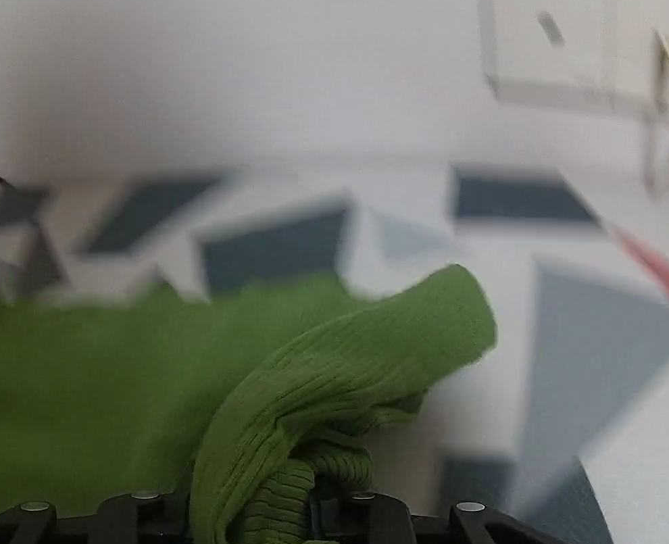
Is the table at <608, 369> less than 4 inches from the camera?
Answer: no
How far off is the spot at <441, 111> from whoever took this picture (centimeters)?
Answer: Roughly 36.4 centimeters from the viewpoint.
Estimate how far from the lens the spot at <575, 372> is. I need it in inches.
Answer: It's about 9.0 inches away.
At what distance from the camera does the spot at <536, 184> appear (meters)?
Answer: The spot at <536, 184> sits about 0.363 meters away.
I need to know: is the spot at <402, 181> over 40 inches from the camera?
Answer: no
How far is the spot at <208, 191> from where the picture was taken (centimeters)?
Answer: The spot at <208, 191> sits about 40.6 centimeters away.
